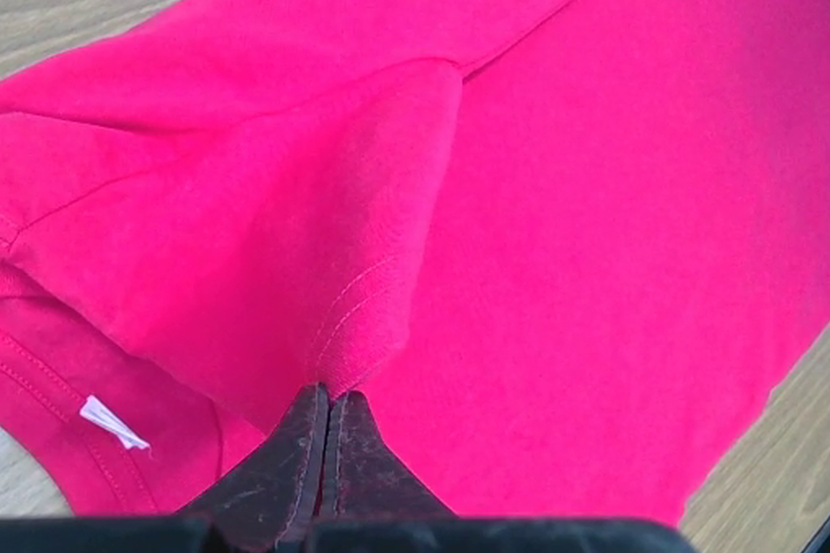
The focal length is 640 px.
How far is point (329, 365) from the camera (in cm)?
16.2
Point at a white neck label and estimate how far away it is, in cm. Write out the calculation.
Position in the image: (103, 420)
Endpoints: (85, 403), (135, 447)
Apparent size = √((135 − 85)² + (447 − 403)²) = 67 px
Actual size ≈ 2.5 cm
Distance from the camera = focal length × actual size / apparent size = 640 × 2.5 / 67 = 23.9 cm
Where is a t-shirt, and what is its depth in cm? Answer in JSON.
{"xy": [567, 174], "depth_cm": 34.4}
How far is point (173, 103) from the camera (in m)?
0.256
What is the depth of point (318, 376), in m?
0.162
